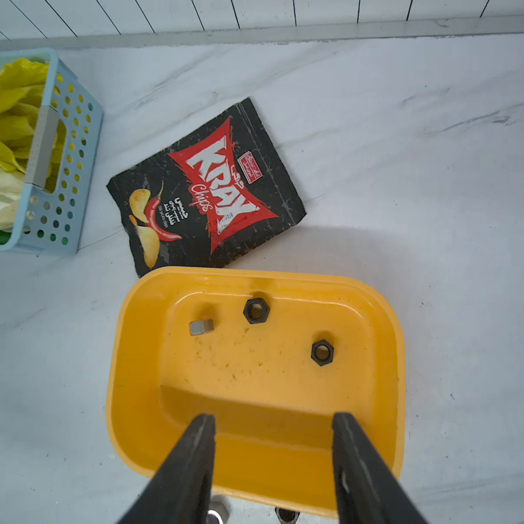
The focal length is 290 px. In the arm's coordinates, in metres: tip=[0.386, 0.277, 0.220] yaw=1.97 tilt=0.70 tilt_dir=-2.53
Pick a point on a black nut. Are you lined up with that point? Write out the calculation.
Black nut: at (256, 310)
Spot straight below the gripper: (312, 364)
Gap right in the picture ≈ -0.057 m
Gap up in the picture ≈ 0.050 m
Picture right, in the arm's axes = (cos(yaw), sin(yaw)) = (cos(1.97), sin(1.97)) = (-0.389, 0.921)
Picture up, in the arm's axes = (-sin(yaw), cos(yaw)) = (-0.921, -0.389)
Move = gap right × picture right + gap up × picture up = -0.057 × (-0.389, 0.921) + 0.050 × (-0.921, -0.389) = (-0.024, -0.072) m
New position = tip + move = (0.386, 0.277) + (-0.024, -0.072) = (0.362, 0.205) m
Length of the move = √((-0.024)² + (-0.072)²) = 0.076 m
Lined up (within 0.02 m)? 0.076 ≥ 0.02, so no
